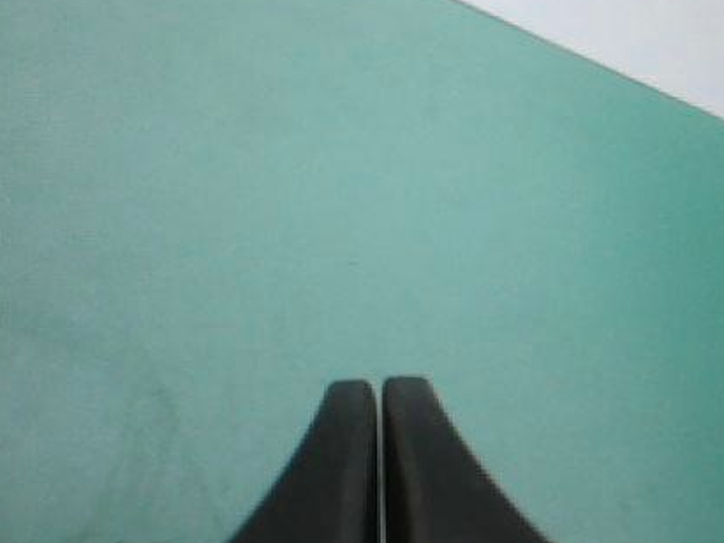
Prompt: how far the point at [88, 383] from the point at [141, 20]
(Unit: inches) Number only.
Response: 6.2

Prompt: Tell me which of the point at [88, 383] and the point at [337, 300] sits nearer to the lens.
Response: point at [88, 383]

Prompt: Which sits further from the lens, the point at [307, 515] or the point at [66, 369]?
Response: point at [66, 369]

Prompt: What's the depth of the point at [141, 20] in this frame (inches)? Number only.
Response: 14.5

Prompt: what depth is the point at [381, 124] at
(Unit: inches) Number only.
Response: 17.1

